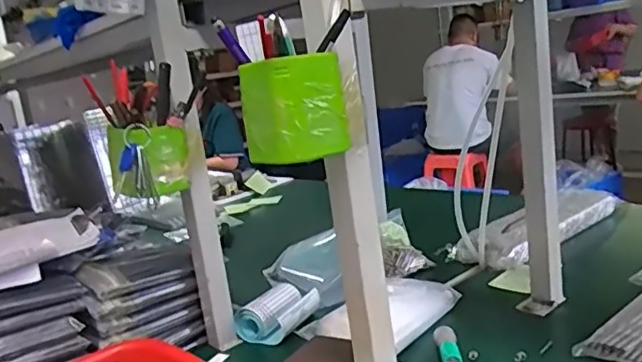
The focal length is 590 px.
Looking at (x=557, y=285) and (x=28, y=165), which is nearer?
(x=557, y=285)

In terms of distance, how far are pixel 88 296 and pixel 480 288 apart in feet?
1.80

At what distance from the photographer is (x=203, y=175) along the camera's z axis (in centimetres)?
76.8

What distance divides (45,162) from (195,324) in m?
1.44

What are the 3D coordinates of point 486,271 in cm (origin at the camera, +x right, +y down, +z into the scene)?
(26.5, 14.4, 94.7)

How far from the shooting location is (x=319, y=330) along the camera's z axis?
0.74 m

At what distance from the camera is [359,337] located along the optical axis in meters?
0.59

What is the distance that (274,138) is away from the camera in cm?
47.6

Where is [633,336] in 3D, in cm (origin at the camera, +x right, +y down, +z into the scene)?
(34.3, 17.1, 65.2)

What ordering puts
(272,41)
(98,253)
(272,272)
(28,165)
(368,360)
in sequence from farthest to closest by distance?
1. (28,165)
2. (272,272)
3. (98,253)
4. (368,360)
5. (272,41)

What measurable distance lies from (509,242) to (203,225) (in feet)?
1.62

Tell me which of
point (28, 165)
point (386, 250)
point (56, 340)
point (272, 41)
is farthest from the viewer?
point (28, 165)

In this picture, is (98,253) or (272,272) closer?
(98,253)

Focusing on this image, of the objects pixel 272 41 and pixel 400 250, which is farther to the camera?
pixel 400 250

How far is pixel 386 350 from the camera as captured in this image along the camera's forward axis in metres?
0.58

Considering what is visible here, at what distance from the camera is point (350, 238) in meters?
0.54

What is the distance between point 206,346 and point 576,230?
0.66 metres

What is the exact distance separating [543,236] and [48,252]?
2.074 ft

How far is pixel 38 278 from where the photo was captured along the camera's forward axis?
0.72 meters

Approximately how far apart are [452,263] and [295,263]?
26.9cm

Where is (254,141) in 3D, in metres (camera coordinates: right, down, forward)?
(-0.056, -0.033, 0.499)

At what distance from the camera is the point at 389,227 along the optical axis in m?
1.02

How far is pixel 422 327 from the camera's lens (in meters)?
0.74
